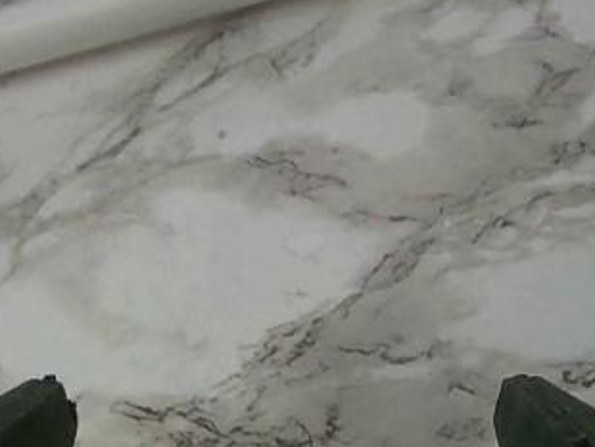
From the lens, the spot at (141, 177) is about 0.30 m away.
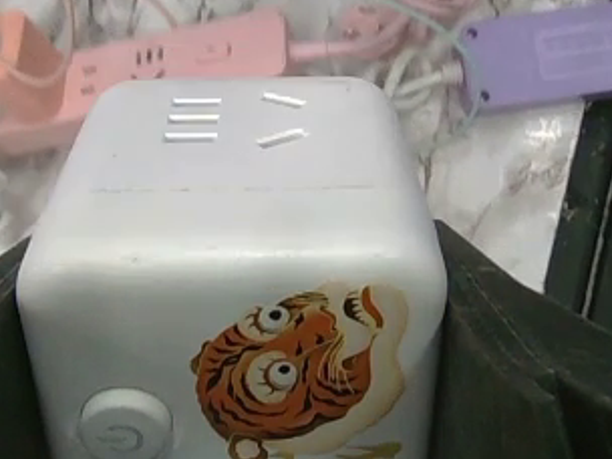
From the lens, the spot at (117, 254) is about 0.10 m away.
